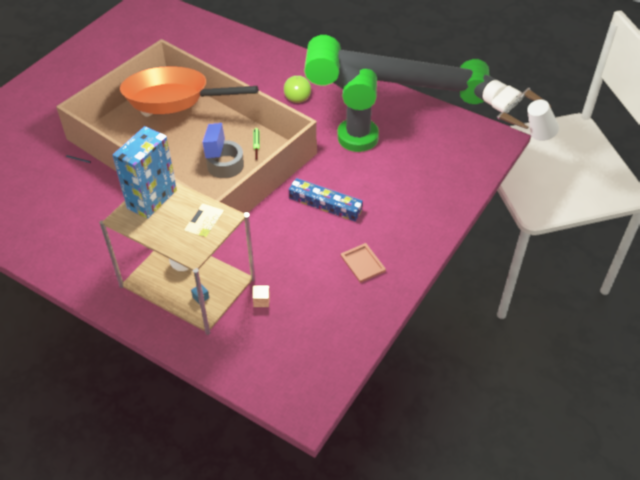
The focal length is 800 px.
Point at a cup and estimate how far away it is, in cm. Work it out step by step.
Location: (542, 121)
Edges: (541, 100), (545, 140)
Size in the image = √((545 − 541)² + (140 − 100)²) = 40 px
Real size ≈ 11.3 cm
Distance from the camera = focal length × real size ÷ size in the image = 800 × 11.3 ÷ 40 = 226.0 cm
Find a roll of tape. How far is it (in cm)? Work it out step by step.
Location: (230, 166)
Edges: (212, 175), (241, 148)
Size in the image = √((241 − 212)² + (175 − 148)²) = 40 px
Real size ≈ 10.9 cm
Distance from the camera = focal length × real size ÷ size in the image = 800 × 10.9 ÷ 40 = 218.0 cm
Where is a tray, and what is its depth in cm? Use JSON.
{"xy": [363, 262], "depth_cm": 199.3}
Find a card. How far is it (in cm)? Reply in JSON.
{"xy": [204, 220], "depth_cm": 177.5}
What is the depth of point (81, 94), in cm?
224.8
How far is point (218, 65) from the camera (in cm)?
252.0
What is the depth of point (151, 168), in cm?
171.1
